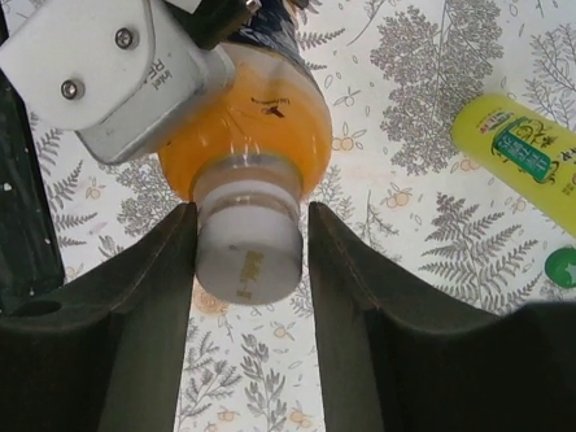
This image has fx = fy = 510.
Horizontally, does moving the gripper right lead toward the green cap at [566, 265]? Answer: Yes
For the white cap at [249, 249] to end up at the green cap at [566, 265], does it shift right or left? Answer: Right
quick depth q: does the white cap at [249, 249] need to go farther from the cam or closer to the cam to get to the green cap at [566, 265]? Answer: Farther
